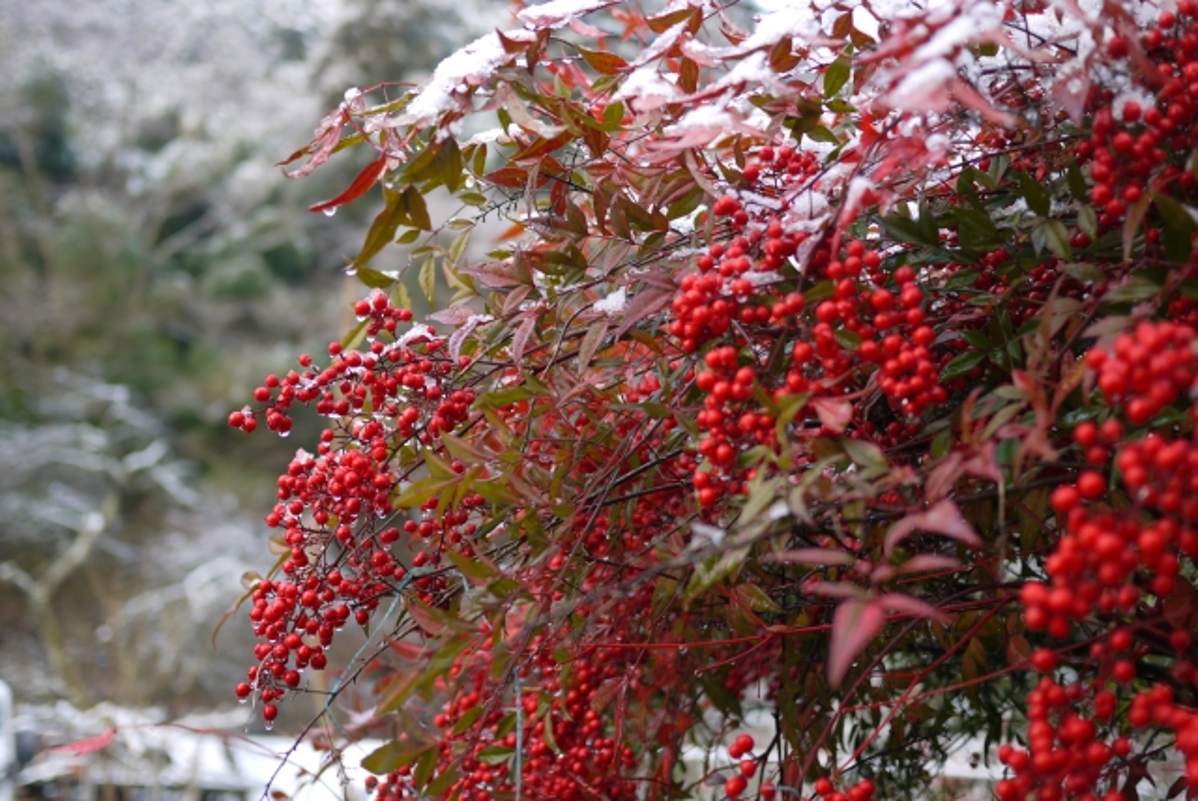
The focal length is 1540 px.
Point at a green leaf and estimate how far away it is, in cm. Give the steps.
Position in the image: (382, 227)
Edge pixels: (358, 272), (403, 193)
Size in pixels = sqrt((403 - 358)^2 + (272 - 193)^2) = 91 px
Actual size ≈ 4.1 cm
Distance = focal length * actual size / size in pixels = 1540 * 4.1 / 91 = 69.4 cm
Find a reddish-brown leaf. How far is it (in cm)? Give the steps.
Position in the image: (850, 635)
Edge pixels: (830, 682), (867, 601)
Size in pixels = sqrt((867 - 830)^2 + (682 - 601)^2) = 89 px
Actual size ≈ 3.4 cm
Distance = focal length * actual size / size in pixels = 1540 * 3.4 / 89 = 58.8 cm
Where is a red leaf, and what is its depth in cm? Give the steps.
Position in the image: (935, 524)
Edge pixels: (886, 534), (972, 526)
Size in pixels = sqrt((972 - 886)^2 + (534 - 526)^2) = 86 px
Actual size ≈ 3.4 cm
Distance = focal length * actual size / size in pixels = 1540 * 3.4 / 86 = 60.9 cm
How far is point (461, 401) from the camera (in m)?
0.863
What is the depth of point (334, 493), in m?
0.845
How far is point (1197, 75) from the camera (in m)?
0.684
